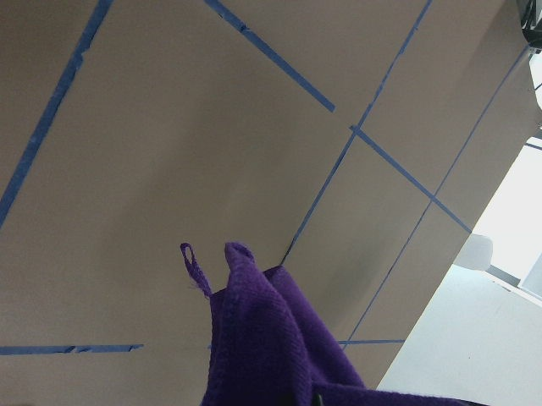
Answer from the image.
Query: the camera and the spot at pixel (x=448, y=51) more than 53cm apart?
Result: Yes.
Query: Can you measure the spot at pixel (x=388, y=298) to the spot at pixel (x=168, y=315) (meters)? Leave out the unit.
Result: 0.666
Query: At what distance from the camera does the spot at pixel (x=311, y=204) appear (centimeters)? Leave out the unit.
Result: 61.8
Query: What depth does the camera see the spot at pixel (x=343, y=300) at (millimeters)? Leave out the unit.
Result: 851
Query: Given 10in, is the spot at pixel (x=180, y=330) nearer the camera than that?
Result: No.
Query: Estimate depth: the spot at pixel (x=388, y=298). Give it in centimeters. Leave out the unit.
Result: 101.2
